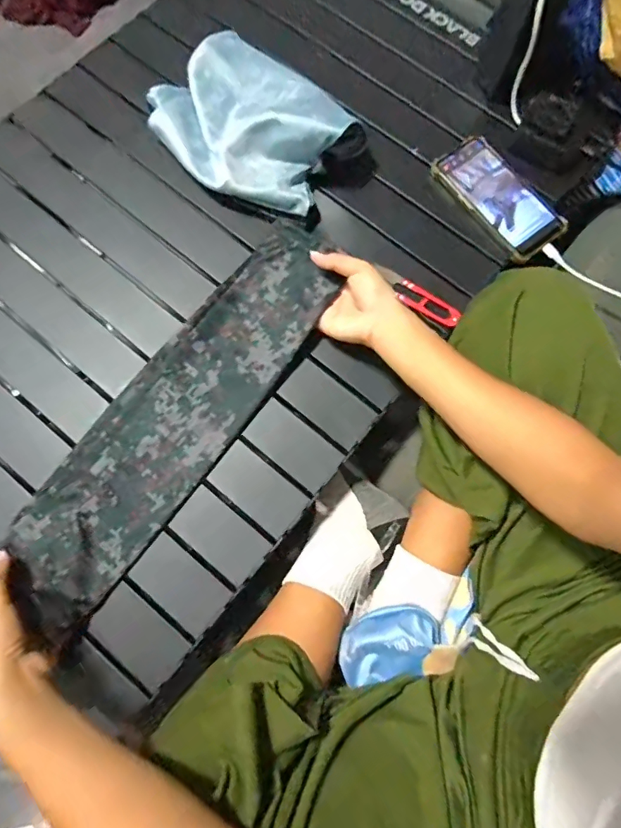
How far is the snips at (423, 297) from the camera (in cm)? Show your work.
Edges: (375, 266), (460, 318)
Actual size ≈ 11.4 cm
Apparent size = √((460 - 375)² + (318 - 266)²) = 100 px
Focal length ≈ 460 px
Distance from the camera = focal length · actual size / apparent size = 460 · 11.4 / 100 = 52.4 cm
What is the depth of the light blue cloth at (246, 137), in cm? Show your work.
Edges: (200, 43), (358, 179)
Actual size ≈ 24.4 cm
Apparent size = √((358 - 200)² + (179 - 43)²) = 208 px
Distance from the camera = focal length · actual size / apparent size = 460 · 24.4 / 208 = 54.0 cm
